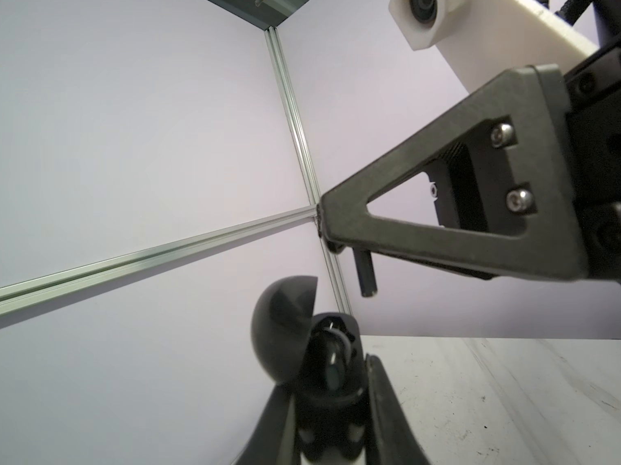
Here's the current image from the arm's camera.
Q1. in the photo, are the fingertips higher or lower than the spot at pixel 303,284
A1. lower

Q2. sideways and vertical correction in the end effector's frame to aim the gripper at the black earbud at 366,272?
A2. 0.4 in right, then 1.1 in up

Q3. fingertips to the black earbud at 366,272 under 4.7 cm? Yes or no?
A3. yes

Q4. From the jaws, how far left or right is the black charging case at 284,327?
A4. 0.6 in left

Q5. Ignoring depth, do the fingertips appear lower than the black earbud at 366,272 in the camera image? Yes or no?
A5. yes

